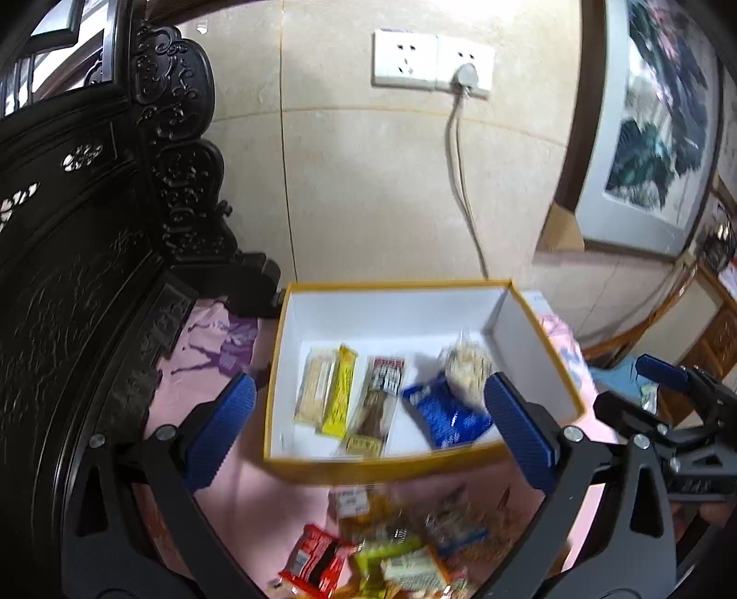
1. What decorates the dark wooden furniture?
Ornate scroll-like carvings
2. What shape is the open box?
Rectangular
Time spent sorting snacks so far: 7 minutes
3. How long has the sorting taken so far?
7 minutes
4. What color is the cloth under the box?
Pink
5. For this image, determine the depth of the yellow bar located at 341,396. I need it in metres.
0.342m
